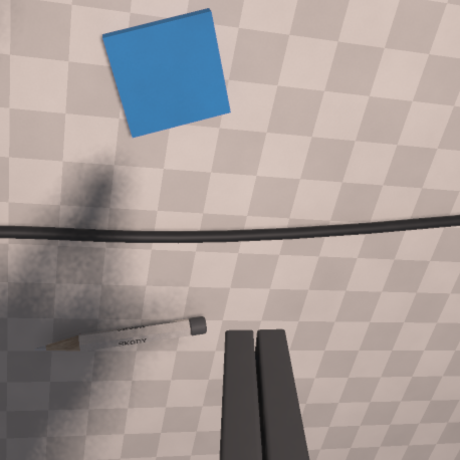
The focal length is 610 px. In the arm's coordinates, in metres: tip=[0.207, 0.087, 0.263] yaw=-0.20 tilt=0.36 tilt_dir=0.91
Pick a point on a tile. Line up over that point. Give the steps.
Tile: at (168, 72)
Going straight down, the gripper lands at: (159, 70)
Offset right in the image ≈ 0.004 m
Offset up in the image ≈ -0.001 m
Image right, in the arm's axes = (cos(yaw), sin(yaw)) = (cos(-0.20), sin(-0.20)) = (0.980, -0.199)
Image up, in the arm's axes = (-sin(yaw), cos(yaw)) = (0.199, 0.980)
Move = offset right * image right + offset up * image up = 0.004 * (0.980, -0.199) + (-0.001) * (0.199, 0.980) = (0.004, -0.002) m
Target = tip + move = (0.207, 0.087) + (0.004, -0.002) = (0.211, 0.085) m
Length of the move = sqrt(0.004^2 + (-0.002)^2) = 0.004 m
Already lined up (within 0.02 m)? 0.004 < 0.02, so yes
